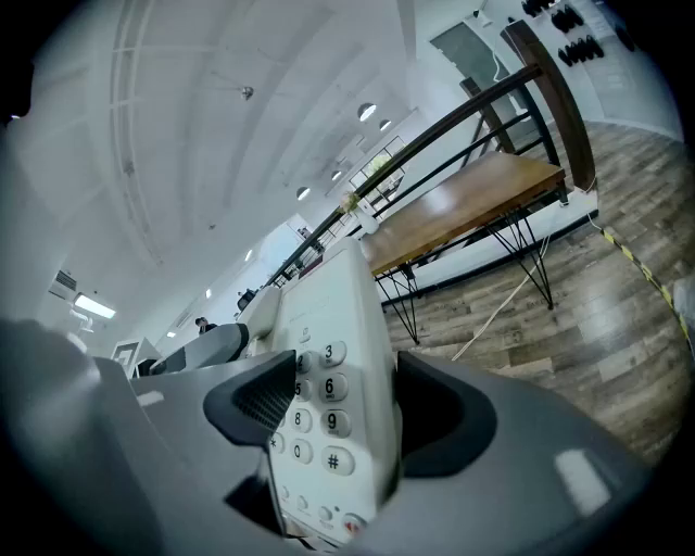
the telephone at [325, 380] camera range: 82 millimeters
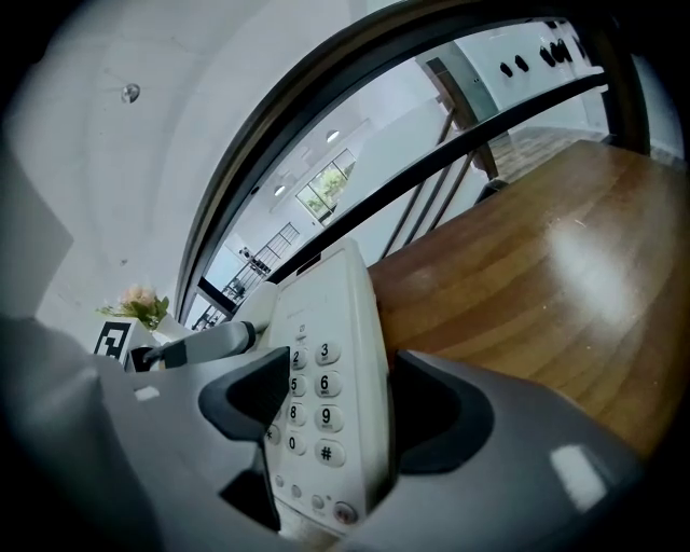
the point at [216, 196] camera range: 271 millimeters
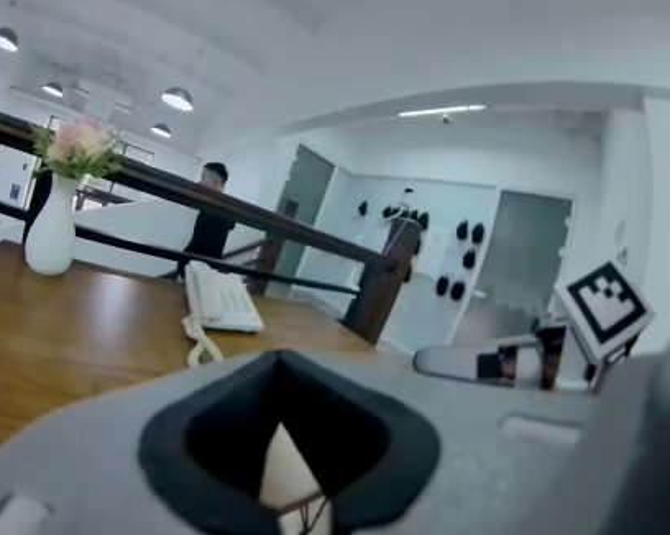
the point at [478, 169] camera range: 3588 millimeters
